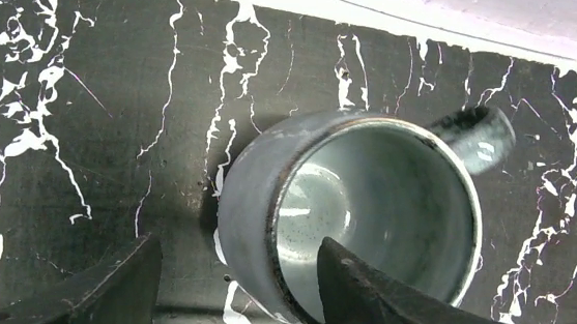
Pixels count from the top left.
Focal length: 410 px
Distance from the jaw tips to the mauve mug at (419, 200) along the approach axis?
1.9cm
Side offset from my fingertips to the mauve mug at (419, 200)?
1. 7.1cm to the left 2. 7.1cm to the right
2
